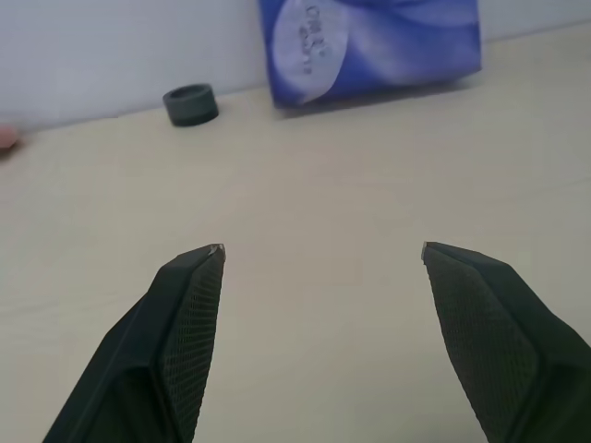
<question>What is the Euclidean distance between pixel (532, 305) and pixel (349, 29), in millimetres?</question>
<answer>385</answer>
<question>Pixel (349, 29) is how far from the camera, in millimetres?</question>
<answer>381</answer>
<question>Tell me the distance from the viewpoint to pixel (482, 331). Report lengths in millimetres.</question>
<answer>72</answer>
<question>Need the closer of pixel (311, 81) and pixel (485, 304) to the camera.</question>
<answer>pixel (485, 304)</answer>
<question>Would you say pixel (420, 19) is behind pixel (532, 305), depth-wise, from the camera's view? Answer yes or no.</question>
<answer>yes</answer>
